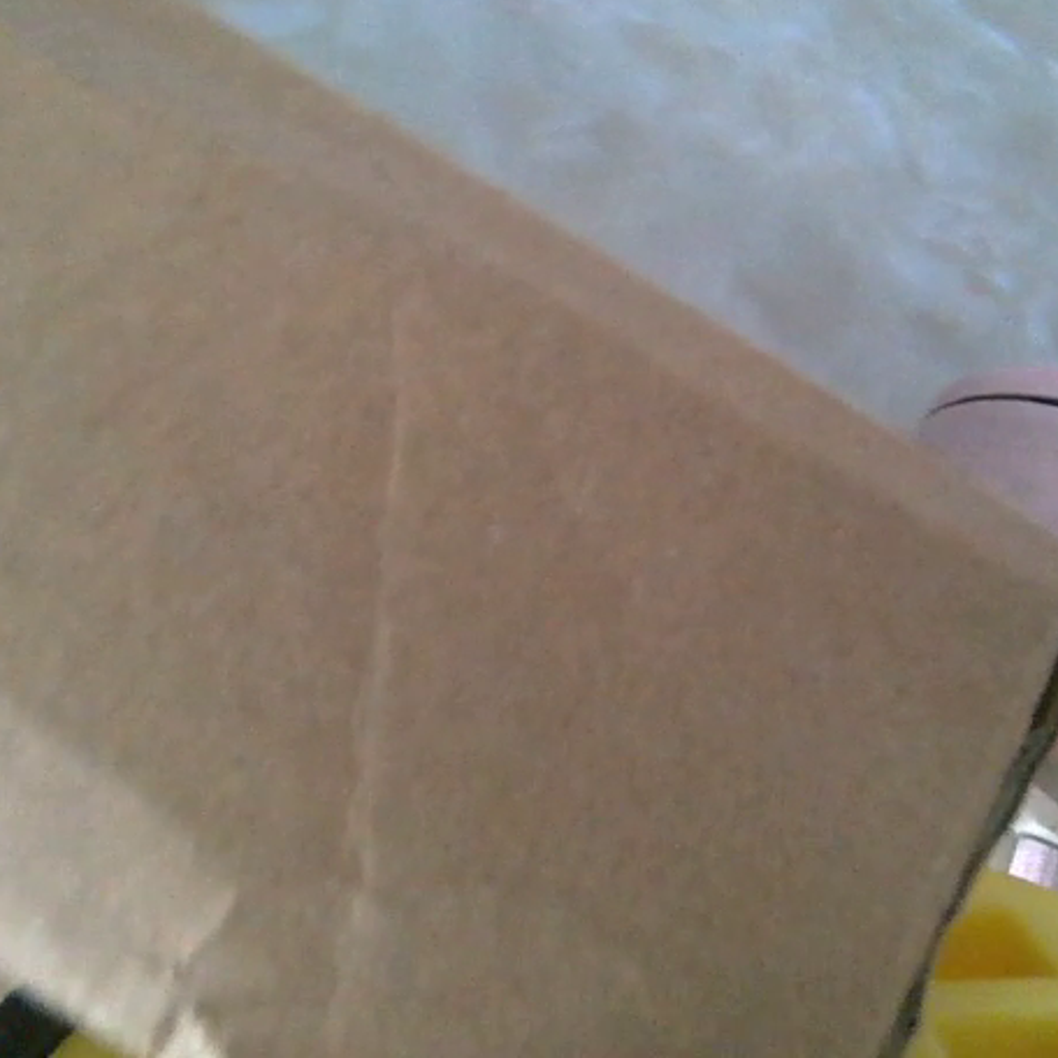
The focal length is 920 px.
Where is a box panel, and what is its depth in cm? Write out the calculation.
Location: (460, 574)
Edges: (71, 1013), (544, 225)
Size in the image = sqrt((544 - 71)^2 + (1013 - 225)^2) = 919 px
Physical size ≈ 4.8 cm
Distance from the camera = focal length * physical size / size in the image = 920 * 4.8 / 919 = 4.8 cm
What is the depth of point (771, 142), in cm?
24.6
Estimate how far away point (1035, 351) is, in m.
0.240
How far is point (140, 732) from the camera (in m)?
0.046
